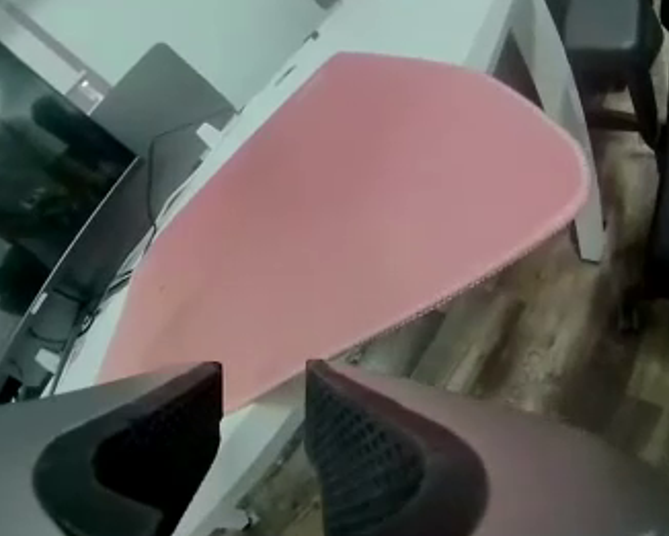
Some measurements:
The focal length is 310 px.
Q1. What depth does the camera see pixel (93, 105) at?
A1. Around 65.6 cm

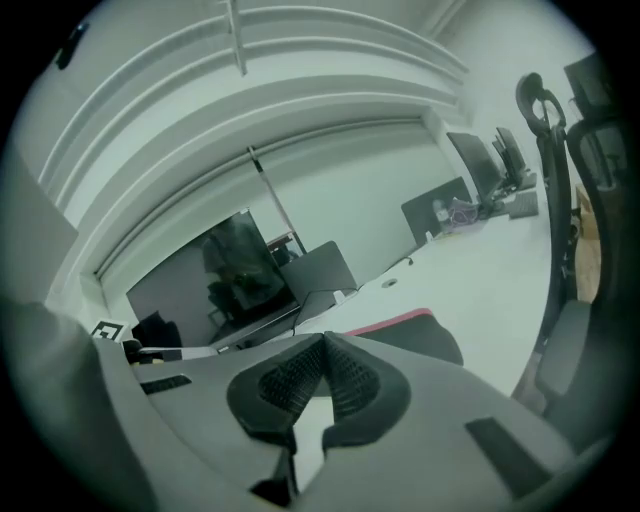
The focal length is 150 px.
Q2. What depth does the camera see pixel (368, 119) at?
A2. Around 107.7 cm

